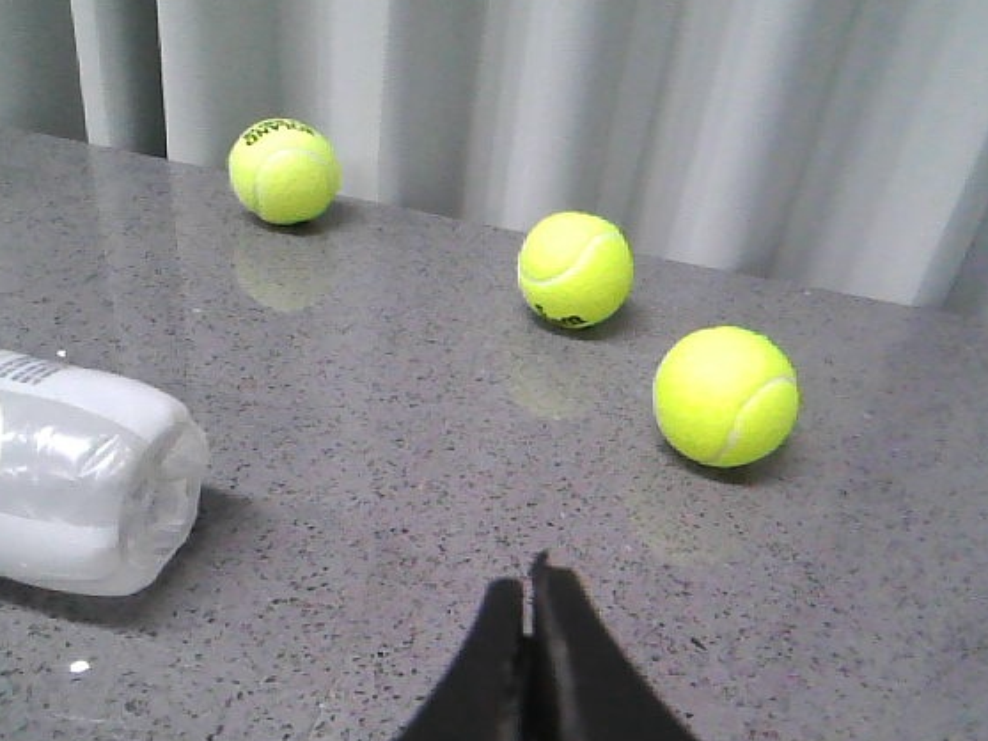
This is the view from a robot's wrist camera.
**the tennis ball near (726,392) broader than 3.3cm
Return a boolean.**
true

